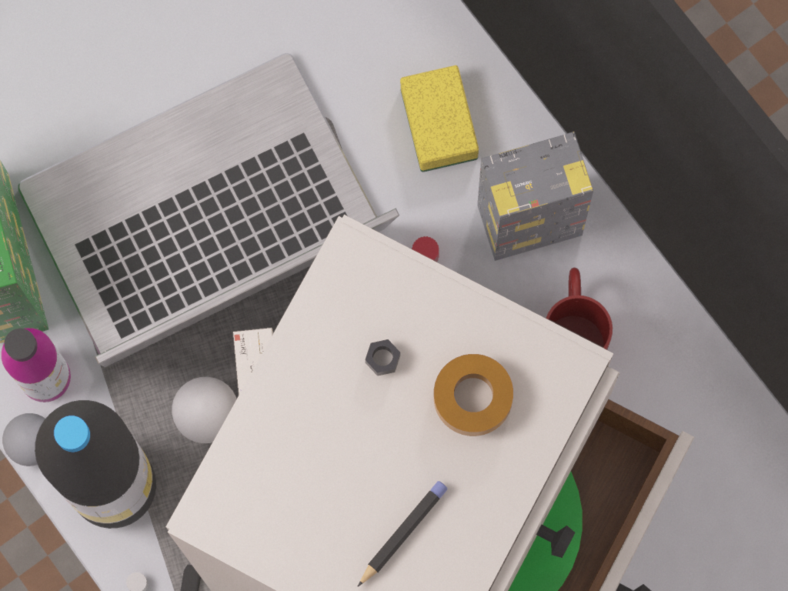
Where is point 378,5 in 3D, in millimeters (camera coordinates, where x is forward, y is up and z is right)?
(2652, 305, -16)

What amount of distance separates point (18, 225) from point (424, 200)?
417 mm

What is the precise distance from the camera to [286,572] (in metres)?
2.031

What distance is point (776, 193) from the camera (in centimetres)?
251.3

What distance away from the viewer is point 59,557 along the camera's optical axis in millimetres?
3451

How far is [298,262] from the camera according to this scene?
2382mm

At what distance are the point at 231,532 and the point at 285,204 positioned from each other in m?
0.620

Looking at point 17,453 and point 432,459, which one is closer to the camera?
point 432,459

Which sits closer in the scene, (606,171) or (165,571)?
(165,571)

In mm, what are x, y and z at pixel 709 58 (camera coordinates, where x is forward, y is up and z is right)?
(2463, 232, 308)

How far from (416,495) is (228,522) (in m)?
0.154

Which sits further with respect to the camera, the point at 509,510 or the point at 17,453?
the point at 17,453

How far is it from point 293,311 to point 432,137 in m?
0.545

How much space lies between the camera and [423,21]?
264.7cm

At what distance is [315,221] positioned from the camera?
8.478 feet

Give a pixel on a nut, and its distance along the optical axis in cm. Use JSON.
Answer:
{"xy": [378, 347], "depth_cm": 205.9}

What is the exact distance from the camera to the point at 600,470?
7.340ft

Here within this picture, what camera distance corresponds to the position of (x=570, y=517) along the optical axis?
221.4cm
